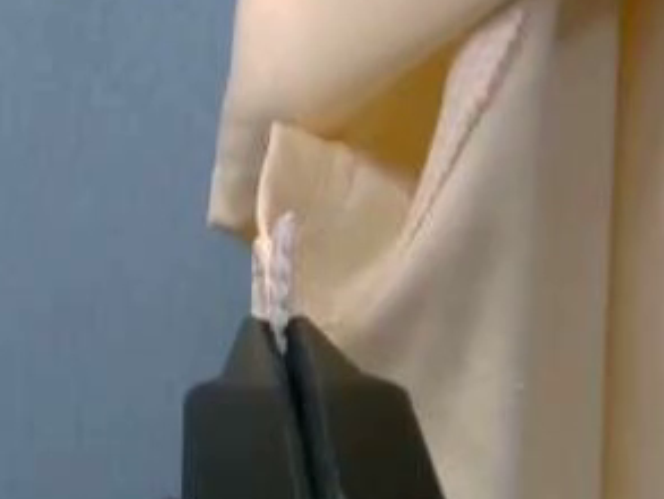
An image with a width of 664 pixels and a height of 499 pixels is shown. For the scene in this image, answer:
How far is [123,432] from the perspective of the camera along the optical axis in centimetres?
47.5

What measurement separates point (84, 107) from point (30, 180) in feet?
0.156

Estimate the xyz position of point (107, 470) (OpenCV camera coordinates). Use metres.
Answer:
(-0.153, 0.112, 0.477)

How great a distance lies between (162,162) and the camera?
446 mm

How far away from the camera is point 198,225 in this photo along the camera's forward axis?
46.0 cm

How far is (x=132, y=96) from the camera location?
17.09 inches

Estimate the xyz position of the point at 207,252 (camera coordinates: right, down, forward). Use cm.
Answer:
(-8.0, 0.2, 46.4)

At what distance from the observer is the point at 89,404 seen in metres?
0.466

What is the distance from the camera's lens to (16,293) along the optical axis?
1.450 ft

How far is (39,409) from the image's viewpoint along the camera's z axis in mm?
459

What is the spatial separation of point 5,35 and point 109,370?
0.546ft

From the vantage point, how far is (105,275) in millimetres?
452

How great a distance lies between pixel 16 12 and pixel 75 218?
95 mm

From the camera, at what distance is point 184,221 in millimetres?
457

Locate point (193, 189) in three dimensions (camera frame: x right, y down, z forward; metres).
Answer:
(-0.086, -0.028, 0.454)
